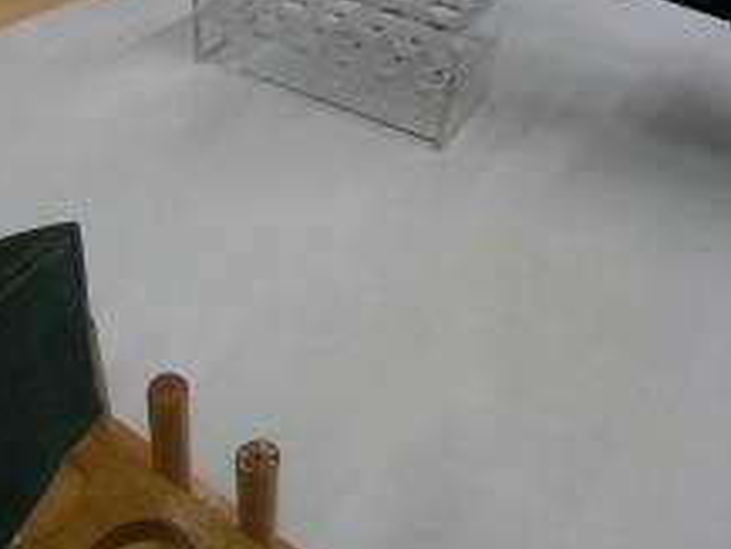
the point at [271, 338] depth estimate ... 29 centimetres
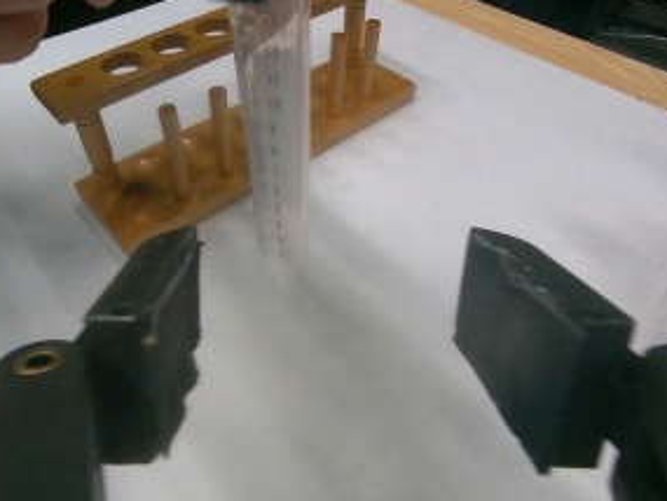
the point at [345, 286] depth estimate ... 27 centimetres
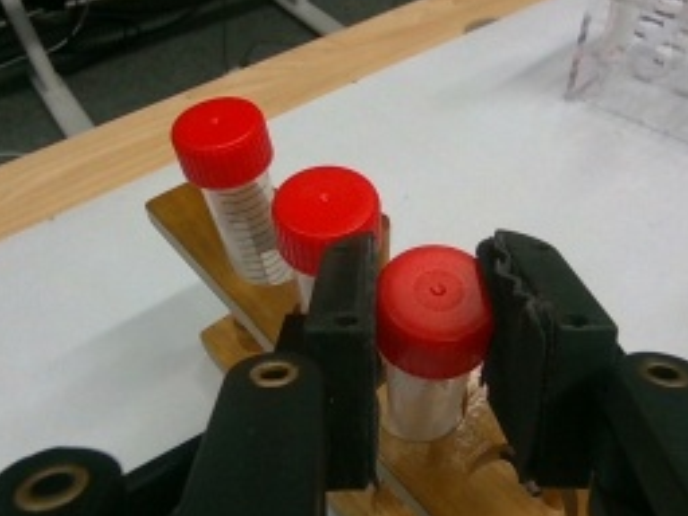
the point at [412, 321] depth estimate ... 8 centimetres
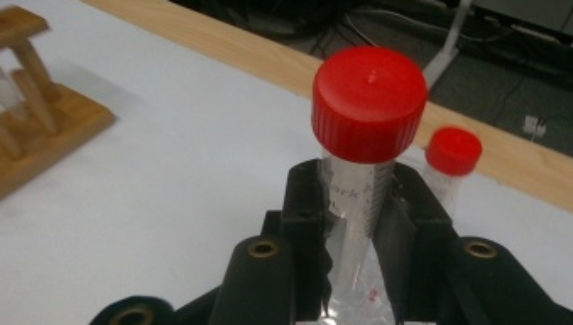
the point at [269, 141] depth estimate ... 32 centimetres
